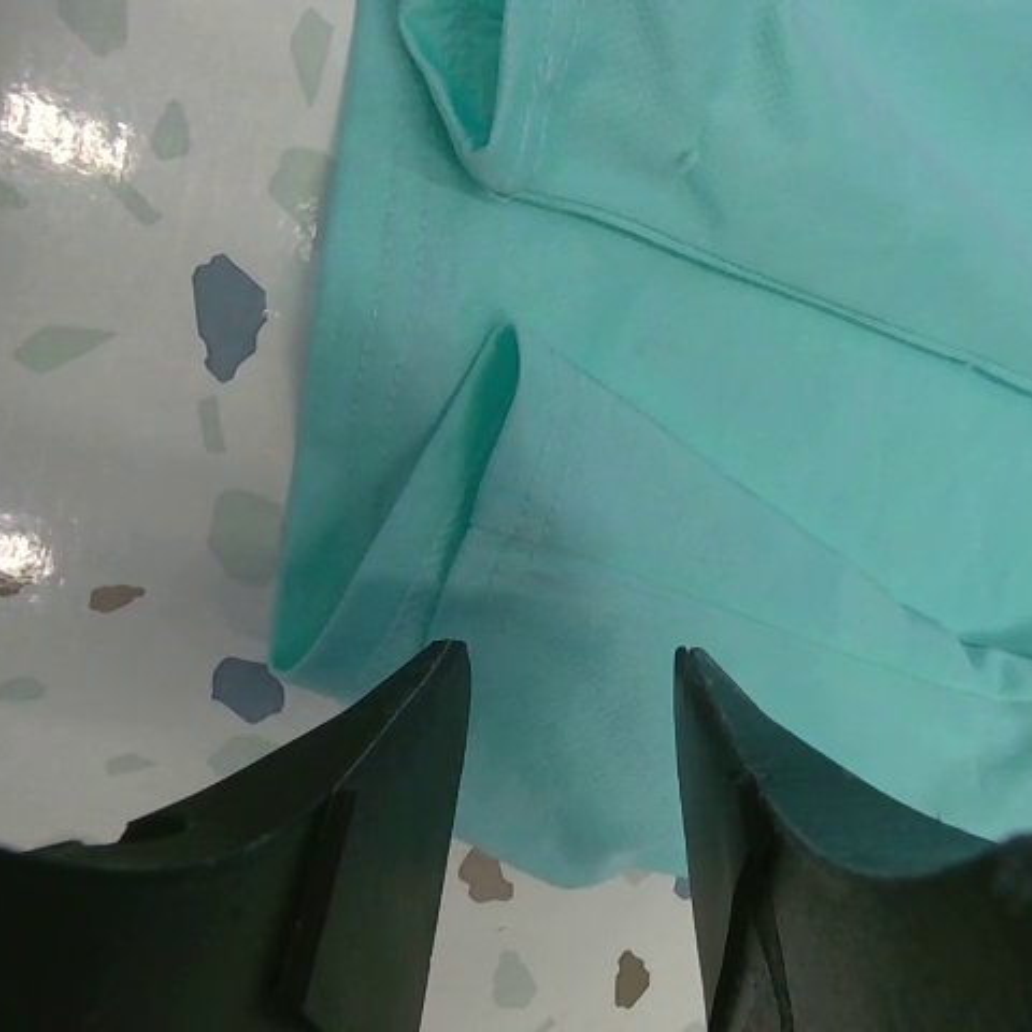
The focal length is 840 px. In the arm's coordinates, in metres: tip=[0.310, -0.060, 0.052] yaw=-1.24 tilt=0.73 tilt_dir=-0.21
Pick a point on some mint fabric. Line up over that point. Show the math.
Mint fabric: at (824, 342)
Where the gripper would land: (518, 614)
Gap right in the image ≈ 0.087 m
Gap up in the image ≈ 0.055 m
Image right, in the arm's axes = (cos(yaw), sin(yaw)) = (cos(-1.24), sin(-1.24)) = (0.325, -0.946)
Image up, in the arm's axes = (-sin(yaw), cos(yaw)) = (0.946, 0.325)
Move = gap right × image right + gap up × image up = 0.087 × (0.325, -0.946) + 0.055 × (0.946, 0.325) = (0.080, -0.064) m
New position = tip + move = (0.310, -0.060) + (0.080, -0.064) = (0.390, -0.124) m
Length of the move = √(0.080² + (-0.064)²) = 0.102 m
Lined up before moving (within 0.02 m)? 0.102 ≥ 0.02, so no
